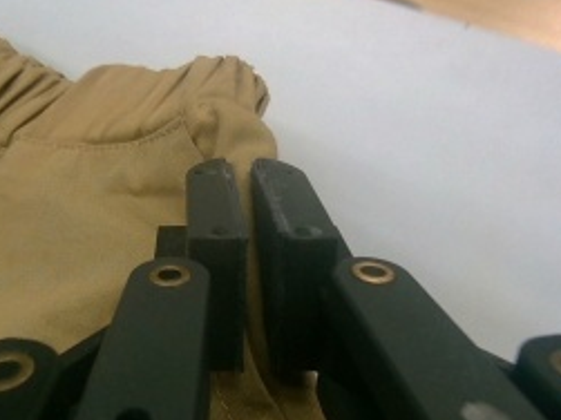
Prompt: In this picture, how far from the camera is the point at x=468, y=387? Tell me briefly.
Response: 5.6 centimetres, roughly.

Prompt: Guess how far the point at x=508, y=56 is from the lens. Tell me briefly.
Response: Looks like 26.4 centimetres.

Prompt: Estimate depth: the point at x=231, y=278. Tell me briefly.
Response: Approximately 8.0 centimetres.

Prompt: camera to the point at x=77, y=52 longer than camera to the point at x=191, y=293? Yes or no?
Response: Yes

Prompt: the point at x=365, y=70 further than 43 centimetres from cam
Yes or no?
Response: No

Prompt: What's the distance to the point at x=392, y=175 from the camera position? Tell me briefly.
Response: Roughly 21.2 centimetres from the viewpoint.

